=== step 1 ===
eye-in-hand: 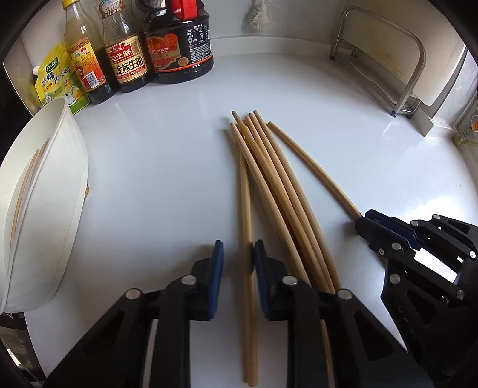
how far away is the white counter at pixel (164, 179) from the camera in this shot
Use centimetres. 15.4 cm
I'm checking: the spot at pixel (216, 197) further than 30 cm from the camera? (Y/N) N
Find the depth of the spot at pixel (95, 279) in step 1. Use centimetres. 11.2 cm
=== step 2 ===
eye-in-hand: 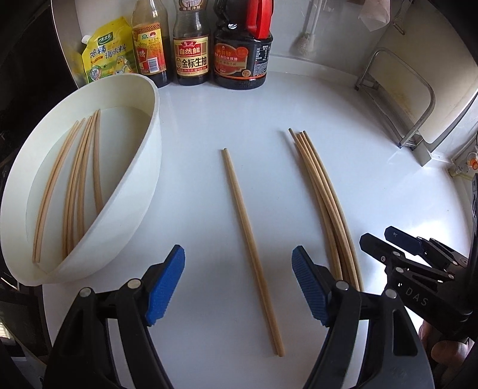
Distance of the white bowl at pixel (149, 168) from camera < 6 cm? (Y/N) N
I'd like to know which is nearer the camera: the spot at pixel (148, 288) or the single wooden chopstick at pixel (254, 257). The spot at pixel (148, 288)
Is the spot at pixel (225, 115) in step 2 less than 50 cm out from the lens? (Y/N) Y
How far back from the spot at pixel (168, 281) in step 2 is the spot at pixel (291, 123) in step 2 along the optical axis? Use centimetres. 17.0 cm
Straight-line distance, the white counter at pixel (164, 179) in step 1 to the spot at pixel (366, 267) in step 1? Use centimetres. 19.3 cm
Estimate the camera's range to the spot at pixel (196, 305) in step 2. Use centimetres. 14.4 cm
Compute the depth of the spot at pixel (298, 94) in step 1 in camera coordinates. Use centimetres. 21.2 cm
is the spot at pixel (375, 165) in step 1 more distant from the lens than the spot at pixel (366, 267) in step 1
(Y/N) Y
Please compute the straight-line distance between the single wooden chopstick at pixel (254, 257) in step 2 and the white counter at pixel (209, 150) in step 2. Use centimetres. 13.7 cm
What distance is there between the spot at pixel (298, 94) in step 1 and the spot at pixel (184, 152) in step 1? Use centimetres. 17.4 cm
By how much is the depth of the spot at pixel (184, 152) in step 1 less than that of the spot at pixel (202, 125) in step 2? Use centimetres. 7.2 cm
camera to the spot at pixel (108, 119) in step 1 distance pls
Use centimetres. 20.1 cm
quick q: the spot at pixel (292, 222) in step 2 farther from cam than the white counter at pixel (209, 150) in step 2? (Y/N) N
